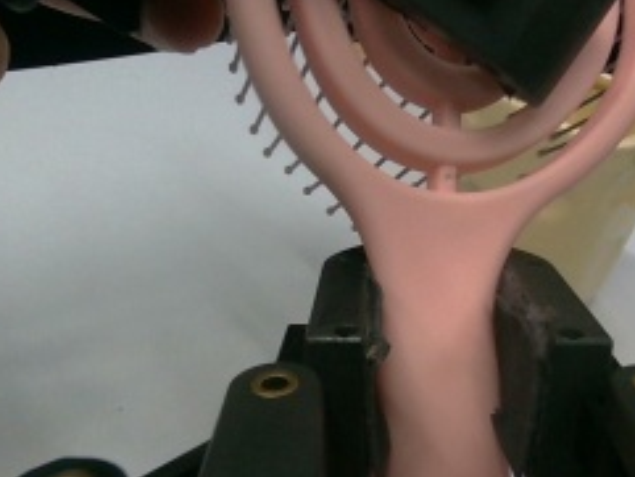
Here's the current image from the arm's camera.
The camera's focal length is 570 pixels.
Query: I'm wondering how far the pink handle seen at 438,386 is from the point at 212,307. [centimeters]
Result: roughly 20.9 cm
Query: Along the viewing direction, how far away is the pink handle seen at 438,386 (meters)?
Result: roughly 0.085 m
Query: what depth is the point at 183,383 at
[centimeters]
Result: roughly 24.3 cm
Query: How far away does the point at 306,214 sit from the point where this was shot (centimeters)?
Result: roughly 35.2 cm
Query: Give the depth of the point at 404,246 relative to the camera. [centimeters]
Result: roughly 8.8 cm
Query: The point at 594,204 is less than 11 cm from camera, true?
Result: no
